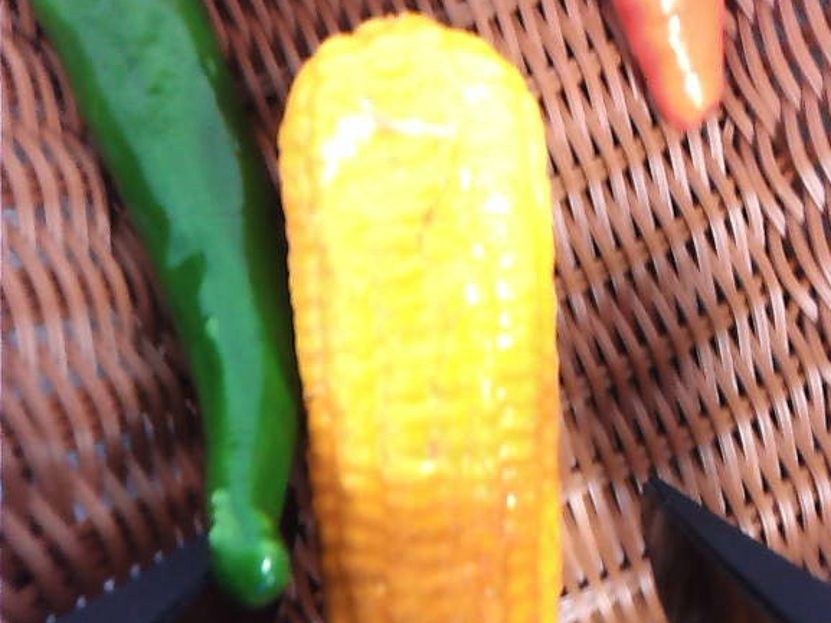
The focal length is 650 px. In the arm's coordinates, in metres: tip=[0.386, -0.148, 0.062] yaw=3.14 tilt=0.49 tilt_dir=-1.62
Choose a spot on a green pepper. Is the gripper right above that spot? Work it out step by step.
Green pepper: at (186, 271)
Going straight down, the gripper lands at: (476, 498)
Offset right in the image ≈ -0.051 m
Offset up in the image ≈ 0.041 m
Image right, in the arm's axes = (cos(yaw), sin(yaw)) = (cos(3.14), sin(3.14)) = (-1.000, 0.002)
Image up, in the arm's axes = (-sin(yaw), cos(yaw)) = (-0.002, -1.000)
Move = offset right × image right + offset up × image up = -0.051 × (-1.000, 0.002) + 0.041 × (-0.002, -1.000) = (0.051, -0.041) m
New position = tip + move = (0.386, -0.148) + (0.051, -0.041) = (0.437, -0.189) m
Distance to move = √(0.051² + (-0.041)²) = 0.065 m
Lined up (within 0.02 m)? 0.065 ≥ 0.02, so no
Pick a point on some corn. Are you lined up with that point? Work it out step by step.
Corn: at (424, 356)
Going straight down, the gripper lands at: (476, 498)
Offset right in the image ≈ -0.009 m
Offset up in the image ≈ 0.025 m
Image right, in the arm's axes = (cos(yaw), sin(yaw)) = (cos(3.14), sin(3.14)) = (-1.000, 0.002)
Image up, in the arm's axes = (-sin(yaw), cos(yaw)) = (-0.002, -1.000)
Move = offset right × image right + offset up × image up = -0.009 × (-1.000, 0.002) + 0.025 × (-0.002, -1.000) = (0.009, -0.025) m
New position = tip + move = (0.386, -0.148) + (0.009, -0.025) = (0.395, -0.173) m
Distance to move = √(0.009² + (-0.025)²) = 0.027 m
Lined up (within 0.02 m)? 0.027 ≥ 0.02, so no
